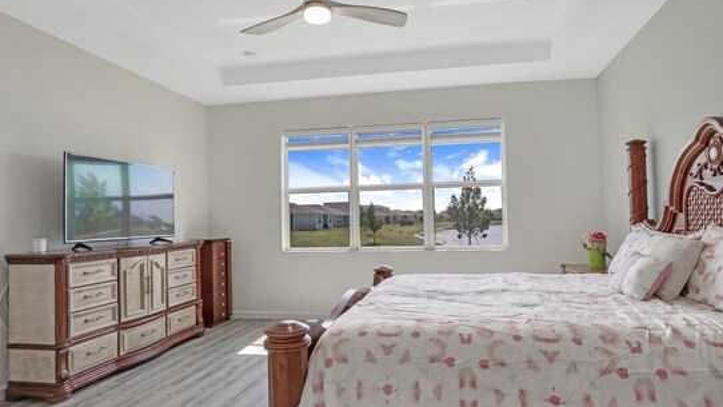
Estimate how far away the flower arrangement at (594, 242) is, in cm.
385.0
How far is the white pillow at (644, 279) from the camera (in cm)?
218.0
